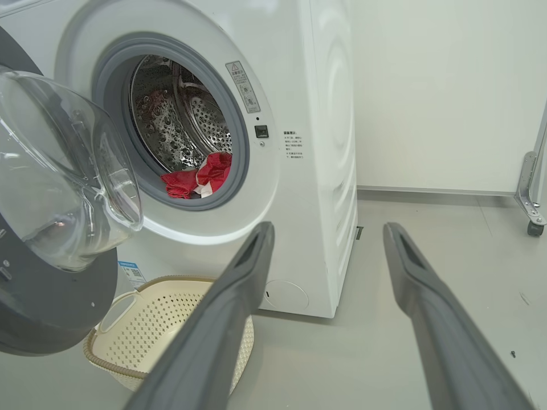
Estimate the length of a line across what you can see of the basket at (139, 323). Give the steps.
Actual size ≈ 23.2 cm
Endpoints: (106, 370), (174, 276)
Size in the image = √((174 - 106)² + (370 - 276)²) = 116 px
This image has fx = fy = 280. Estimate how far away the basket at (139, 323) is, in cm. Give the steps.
Distance from the camera = focal length × actual size / size in the image = 280 × 23.2 / 116 = 56.0 cm
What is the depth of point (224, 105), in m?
0.457
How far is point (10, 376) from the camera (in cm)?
60.2
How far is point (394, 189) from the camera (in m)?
1.111
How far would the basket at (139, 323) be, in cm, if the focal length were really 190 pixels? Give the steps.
Distance from the camera = focal length × actual size / size in the image = 190 × 23.2 / 116 = 38.0 cm
